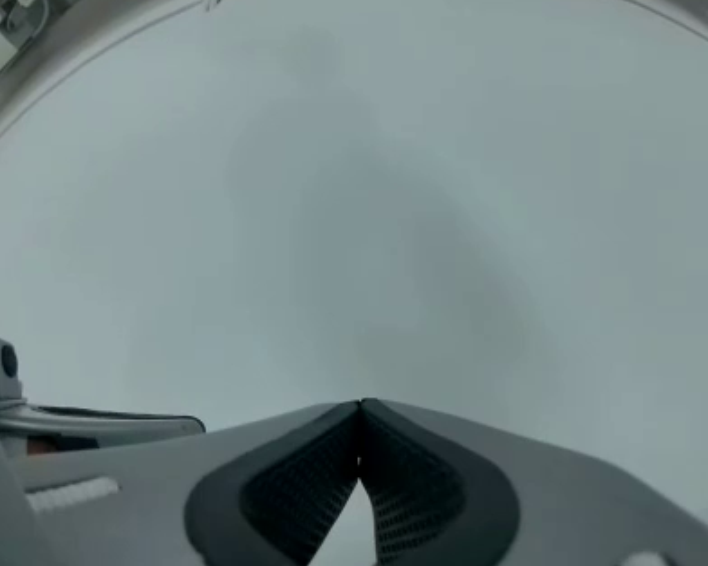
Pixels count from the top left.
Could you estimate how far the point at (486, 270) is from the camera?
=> About 29.9 centimeters.
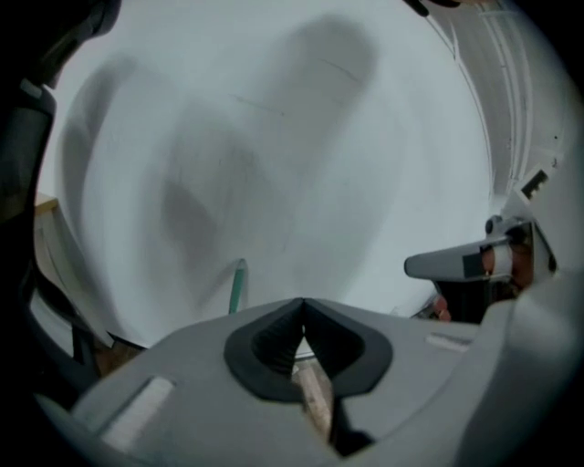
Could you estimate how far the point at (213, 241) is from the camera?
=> About 26.4 centimeters.
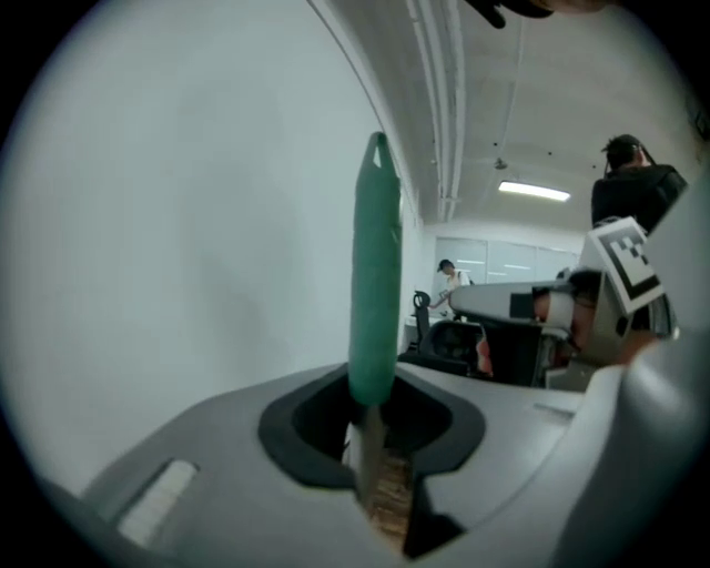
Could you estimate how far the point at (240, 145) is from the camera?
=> About 24.1 centimeters.
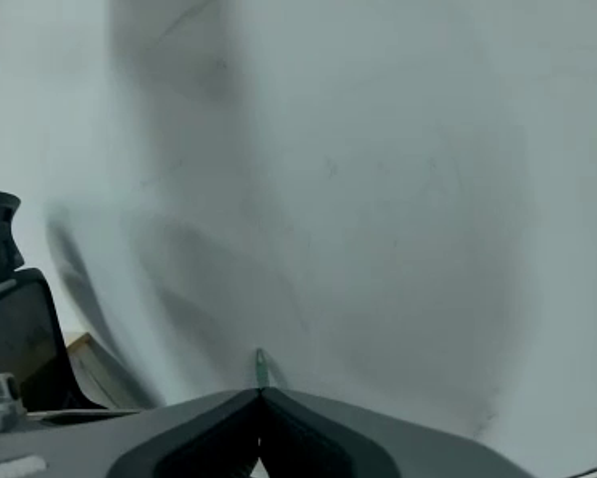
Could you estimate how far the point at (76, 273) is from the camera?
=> About 48.5 centimeters.
